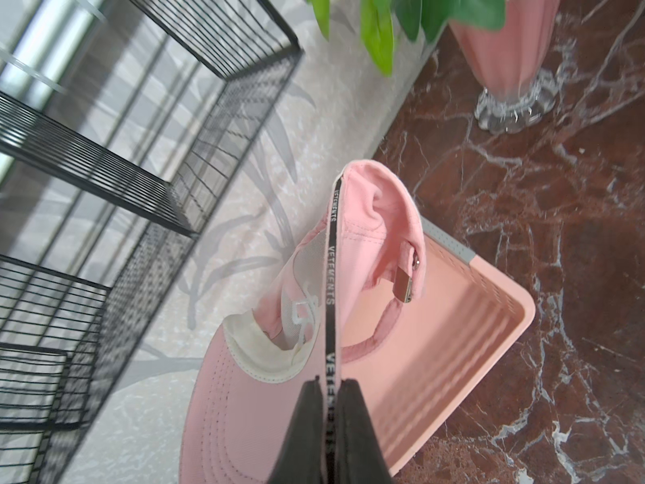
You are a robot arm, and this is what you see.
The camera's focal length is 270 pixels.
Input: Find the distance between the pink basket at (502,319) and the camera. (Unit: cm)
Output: about 28.2 centimetres
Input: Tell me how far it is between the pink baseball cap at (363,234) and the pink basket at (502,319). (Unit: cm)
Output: about 21.0 centimetres
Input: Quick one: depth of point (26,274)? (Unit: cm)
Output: about 27.3 centimetres
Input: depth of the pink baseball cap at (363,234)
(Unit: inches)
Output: about 7.0 inches
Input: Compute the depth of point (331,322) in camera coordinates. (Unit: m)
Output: about 0.093 metres
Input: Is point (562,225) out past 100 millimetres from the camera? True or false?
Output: true
